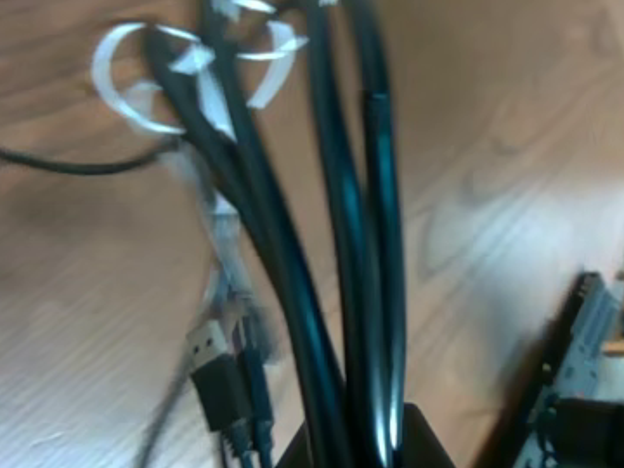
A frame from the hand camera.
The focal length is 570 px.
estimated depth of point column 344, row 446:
7.2 cm
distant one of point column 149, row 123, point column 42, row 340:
point column 149, row 123
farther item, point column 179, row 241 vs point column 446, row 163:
point column 446, row 163
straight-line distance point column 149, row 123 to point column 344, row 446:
28.3 cm
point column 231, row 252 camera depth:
34.4 cm
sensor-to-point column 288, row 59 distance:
39.1 cm
